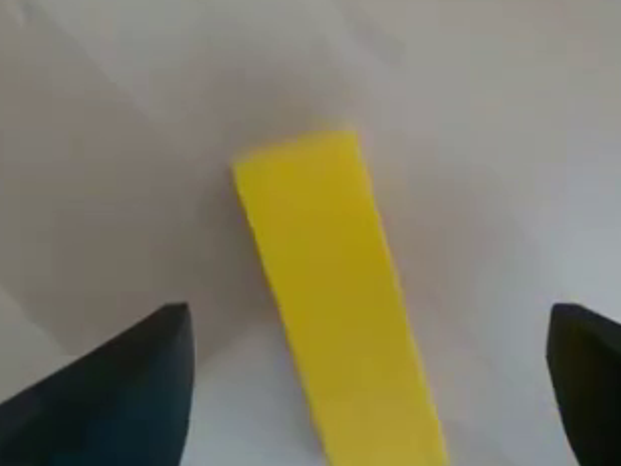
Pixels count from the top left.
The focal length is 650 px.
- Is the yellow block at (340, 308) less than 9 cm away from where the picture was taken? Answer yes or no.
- no
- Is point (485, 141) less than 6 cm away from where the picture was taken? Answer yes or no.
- no
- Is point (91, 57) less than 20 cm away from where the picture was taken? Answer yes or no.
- yes
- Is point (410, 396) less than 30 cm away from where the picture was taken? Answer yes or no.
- yes
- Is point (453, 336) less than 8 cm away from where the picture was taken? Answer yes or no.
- no
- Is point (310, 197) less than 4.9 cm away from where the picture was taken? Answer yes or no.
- no
